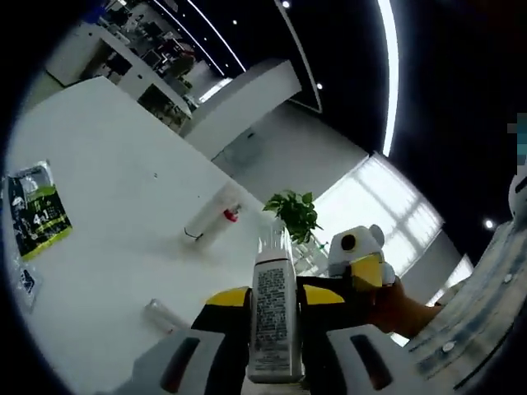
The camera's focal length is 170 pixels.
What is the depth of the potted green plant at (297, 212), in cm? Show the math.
Actual size ≈ 32.9 cm
Opposite edges: (280, 193), (313, 229)
Size in the image = sqrt((313 - 280)^2 + (229 - 193)^2) = 49 px
Depth = focal length * actual size / size in the image = 170 * 32.9 / 49 = 114.1 cm
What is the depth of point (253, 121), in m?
2.71
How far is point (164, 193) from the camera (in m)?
0.42
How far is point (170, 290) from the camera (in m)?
0.24
